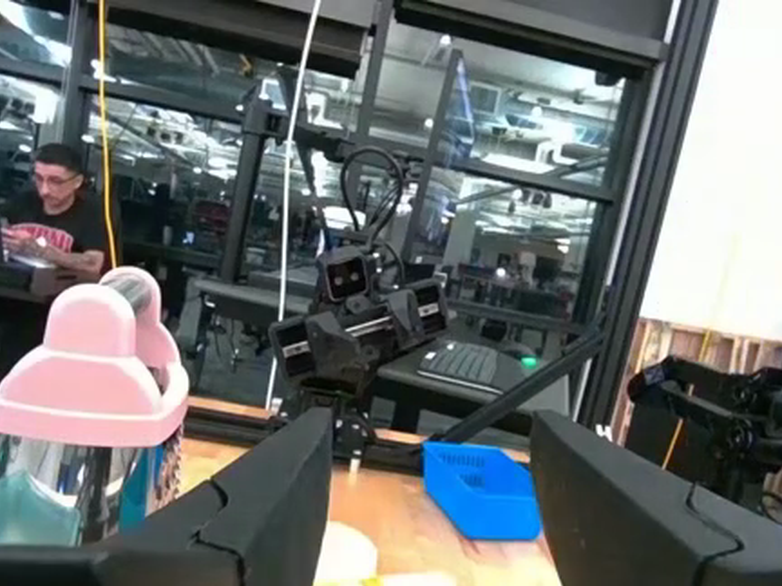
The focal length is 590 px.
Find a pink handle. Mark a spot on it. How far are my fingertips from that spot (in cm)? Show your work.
Where the fingertips would meet: pixel (428, 434), depth ≈ 11.0 cm
Pink handle: pixel (76, 396), depth ≈ 25.8 cm
Forward = object depth − fingertip depth = 25.8 − 11.0 = 14.8 cm
Right of the fingertips ≈ -14.2 cm
Down from the fingertips ≈ 1.0 cm
Total distance = √(forward² + right² + down²) = √(14.8² + (-14.2)² + 1.0²) = 20.5 cm
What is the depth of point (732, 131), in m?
2.797
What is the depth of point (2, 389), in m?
0.261
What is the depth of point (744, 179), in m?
2.805
